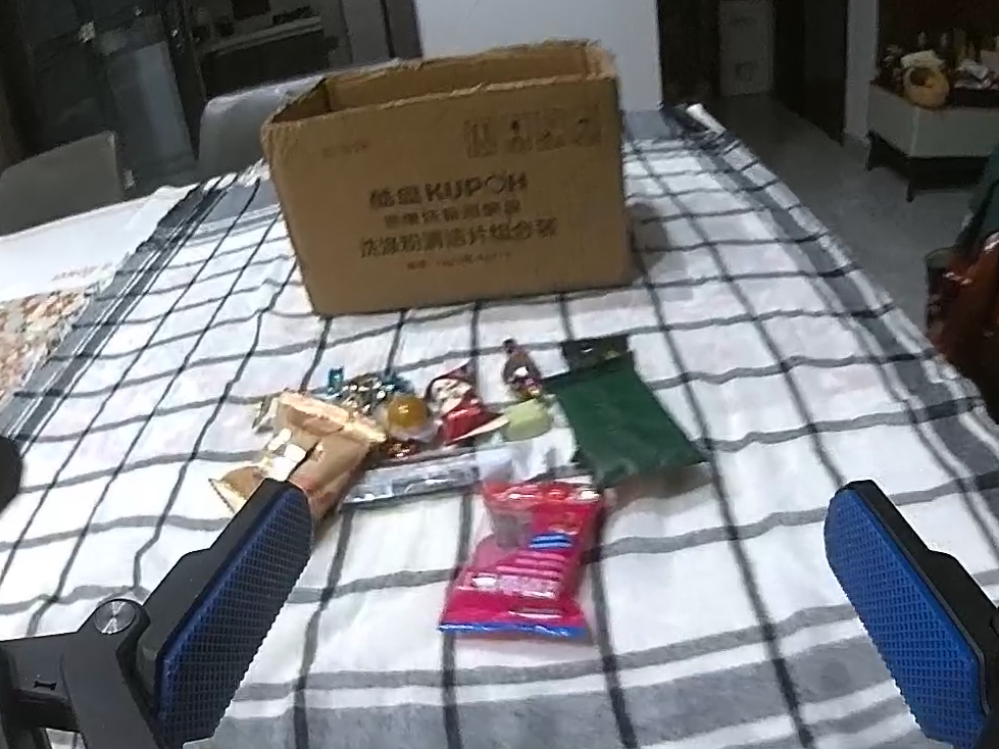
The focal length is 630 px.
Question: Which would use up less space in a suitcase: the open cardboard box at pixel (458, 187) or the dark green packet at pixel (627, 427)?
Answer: the dark green packet

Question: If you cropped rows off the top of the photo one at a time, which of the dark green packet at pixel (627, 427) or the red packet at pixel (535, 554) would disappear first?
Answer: the dark green packet

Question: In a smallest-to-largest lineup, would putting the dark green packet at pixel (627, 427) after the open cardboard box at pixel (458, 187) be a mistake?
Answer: yes

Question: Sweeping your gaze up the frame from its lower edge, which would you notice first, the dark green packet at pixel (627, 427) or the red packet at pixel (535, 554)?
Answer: the red packet

